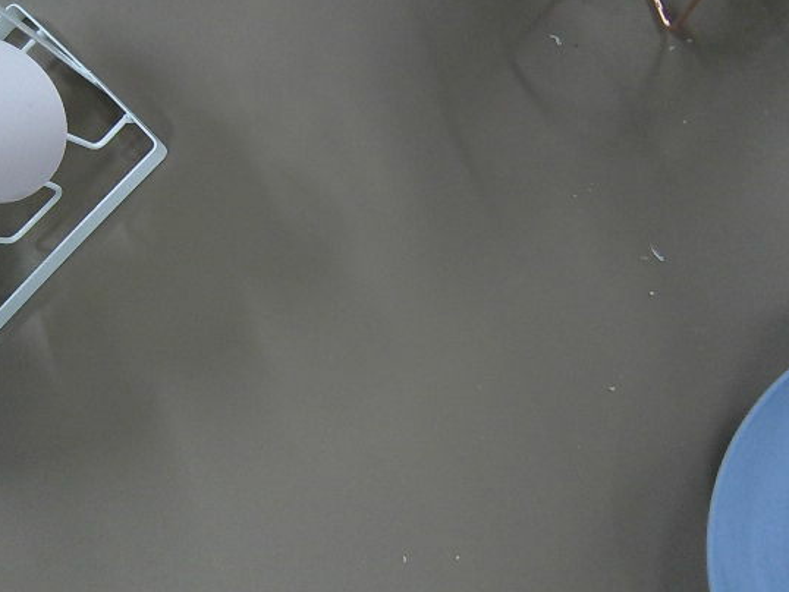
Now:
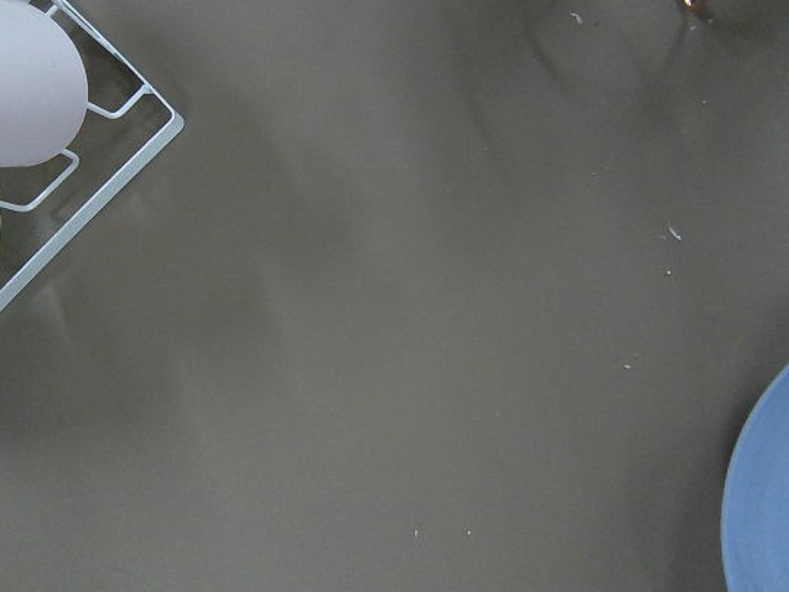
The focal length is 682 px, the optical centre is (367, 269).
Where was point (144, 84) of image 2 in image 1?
[125, 113]
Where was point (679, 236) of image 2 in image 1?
[662, 258]
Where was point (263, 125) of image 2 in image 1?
[245, 152]
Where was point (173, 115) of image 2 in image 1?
[156, 143]
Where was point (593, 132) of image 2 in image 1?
[574, 154]
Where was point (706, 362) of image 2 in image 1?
[690, 383]
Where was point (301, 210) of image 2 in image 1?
[285, 236]
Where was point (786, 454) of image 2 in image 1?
[772, 474]
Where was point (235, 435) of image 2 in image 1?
[223, 464]
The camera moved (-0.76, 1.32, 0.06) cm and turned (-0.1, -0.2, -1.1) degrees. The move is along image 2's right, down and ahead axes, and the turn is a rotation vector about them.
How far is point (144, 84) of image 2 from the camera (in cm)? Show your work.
In image 1: (125, 113)
Lens distortion: small
Corrected for the turn = (125, 113) rotated by (0.1, 0.2, 1.1) degrees = (131, 107)
Shift in y = 107 - 84 = 23 px
Pixels from centre = 107 - 269 = -162 px
Depth = (focal length · move down - pixels from centre · move ahead) / shift = (682 · 1.32 - (-162) · 0.06) / 23 = (900.24 - (-9.72)) / 23 = 909.96 / 23 = 39.6 cm
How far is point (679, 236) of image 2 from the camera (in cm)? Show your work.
In image 1: (662, 258)
Lens distortion: small
Corrected for the turn = (662, 258) rotated by (0.1, 0.2, 1.1) degrees = (665, 262)
Shift in y = 262 - 236 = 26 px
Pixels from centre = 262 - 269 = -7 px
Depth = (focal length · move down - pixels from centre · move ahead) / shift = (682 · 1.32 - (-7) · 0.06) / 26 = (900.24 - (-0.42)) / 26 = 900.66 / 26 = 34.6 cm
